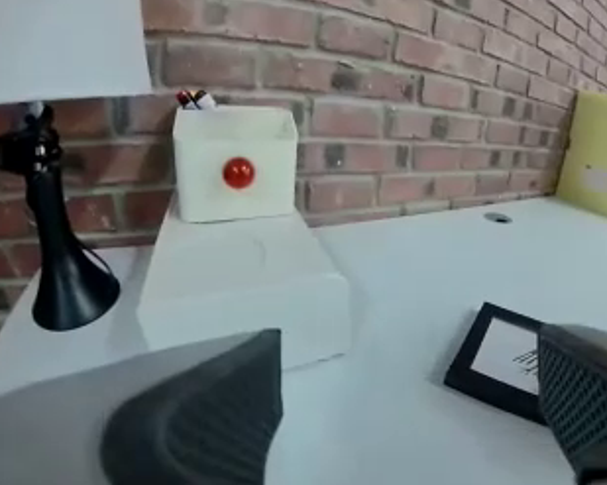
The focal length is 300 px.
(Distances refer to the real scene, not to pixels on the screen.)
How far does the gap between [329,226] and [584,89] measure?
0.824 metres

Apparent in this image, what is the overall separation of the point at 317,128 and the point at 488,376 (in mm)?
361

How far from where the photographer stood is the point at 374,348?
0.253 meters

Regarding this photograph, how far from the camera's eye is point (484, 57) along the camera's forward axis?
40.3 cm

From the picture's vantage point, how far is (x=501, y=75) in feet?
1.403

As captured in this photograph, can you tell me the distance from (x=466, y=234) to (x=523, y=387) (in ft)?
1.019

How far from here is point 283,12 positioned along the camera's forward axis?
0.319 meters

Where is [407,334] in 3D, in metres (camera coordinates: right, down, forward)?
(0.091, 0.088, 0.262)

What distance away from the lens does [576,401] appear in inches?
2.01

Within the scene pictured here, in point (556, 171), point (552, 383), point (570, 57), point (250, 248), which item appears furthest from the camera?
point (556, 171)

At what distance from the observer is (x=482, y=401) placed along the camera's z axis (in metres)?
0.189

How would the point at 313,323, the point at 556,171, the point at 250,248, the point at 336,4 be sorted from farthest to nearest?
the point at 556,171 → the point at 336,4 → the point at 250,248 → the point at 313,323

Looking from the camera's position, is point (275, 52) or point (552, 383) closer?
point (552, 383)

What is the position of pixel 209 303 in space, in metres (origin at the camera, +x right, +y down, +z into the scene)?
(-0.059, 0.038, 0.196)

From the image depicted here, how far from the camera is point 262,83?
359mm

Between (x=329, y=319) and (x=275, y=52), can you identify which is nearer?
(x=329, y=319)

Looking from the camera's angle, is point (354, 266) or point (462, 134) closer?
point (354, 266)

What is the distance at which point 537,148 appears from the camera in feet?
1.791

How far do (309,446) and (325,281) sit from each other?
110 mm

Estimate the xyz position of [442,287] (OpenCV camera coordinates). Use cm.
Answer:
(15.7, 5.7, 32.0)

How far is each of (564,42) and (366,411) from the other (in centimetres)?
85.0

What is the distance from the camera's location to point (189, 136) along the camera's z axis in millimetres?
271

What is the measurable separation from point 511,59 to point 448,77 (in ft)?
0.596
